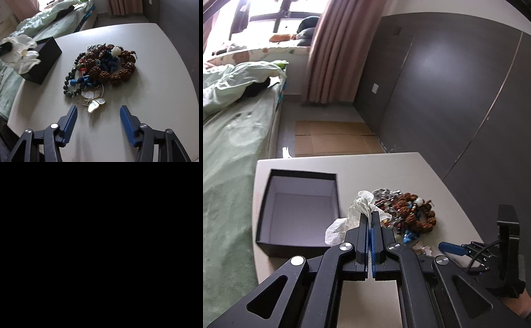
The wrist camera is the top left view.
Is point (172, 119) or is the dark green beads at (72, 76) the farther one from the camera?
My answer is the dark green beads at (72, 76).

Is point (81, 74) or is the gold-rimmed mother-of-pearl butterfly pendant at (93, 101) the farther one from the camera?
My answer is point (81, 74).

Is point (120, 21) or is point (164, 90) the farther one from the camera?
My answer is point (120, 21).

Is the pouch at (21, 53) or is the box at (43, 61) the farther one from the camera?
My answer is the box.

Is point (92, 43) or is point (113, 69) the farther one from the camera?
My answer is point (92, 43).

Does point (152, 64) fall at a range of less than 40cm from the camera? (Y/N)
Y.

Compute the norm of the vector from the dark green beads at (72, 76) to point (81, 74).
2.0cm or so.

